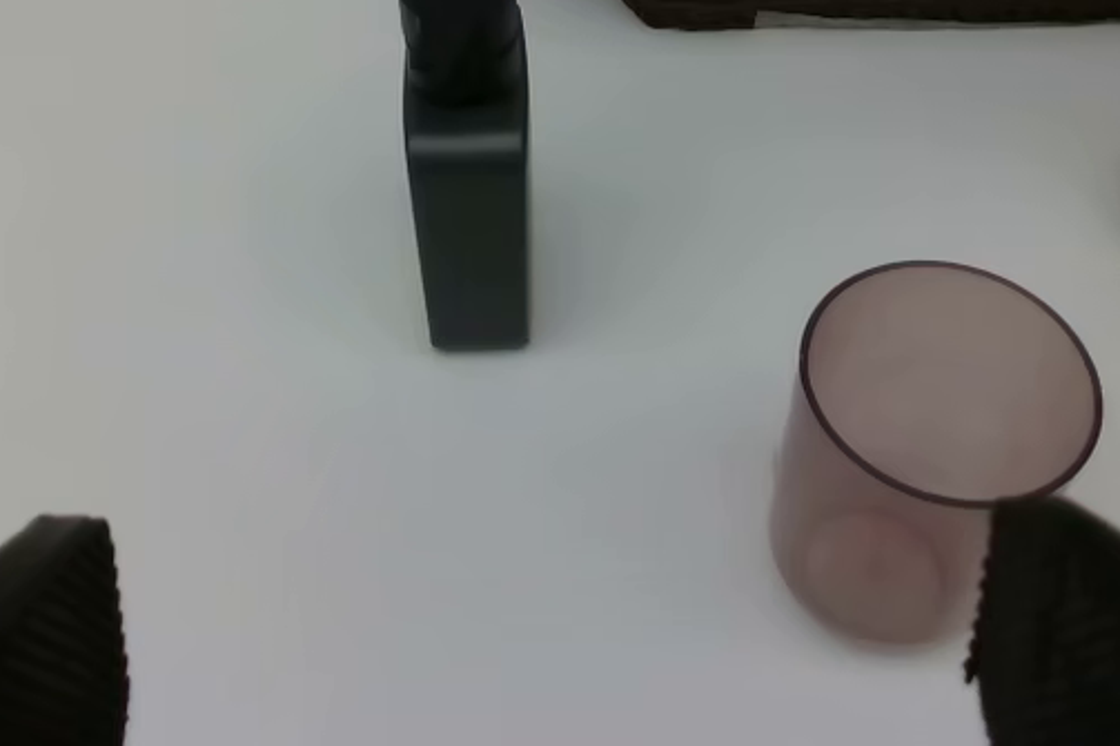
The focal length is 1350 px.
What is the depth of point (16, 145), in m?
0.500
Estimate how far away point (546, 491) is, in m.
0.405
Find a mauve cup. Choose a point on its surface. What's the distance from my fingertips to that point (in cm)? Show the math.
Where the fingertips would meet: pixel (549, 549), depth ≈ 12.4 cm
Mauve cup: pixel (949, 401), depth ≈ 35.2 cm
Forward = object depth - fingertip depth = 35.2 - 12.4 = 22.8 cm
Right of the fingertips ≈ 11.0 cm
Down from the fingertips ≈ 1.7 cm
Total distance = √(forward² + right² + down²) = √(22.8² + 11.0² + 1.7²) = 25.4 cm
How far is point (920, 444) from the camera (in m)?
0.367
